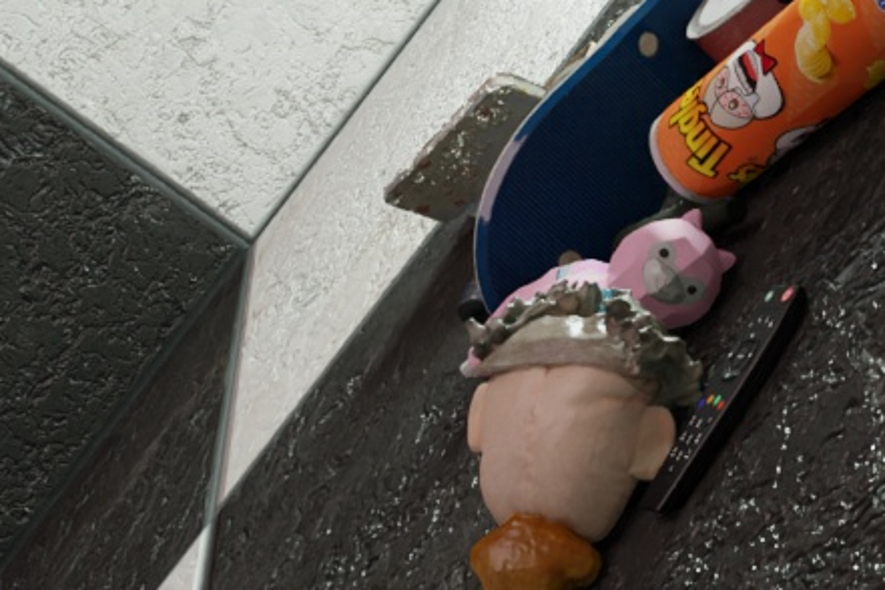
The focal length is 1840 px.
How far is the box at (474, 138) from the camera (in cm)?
158.0
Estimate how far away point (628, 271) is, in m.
0.98
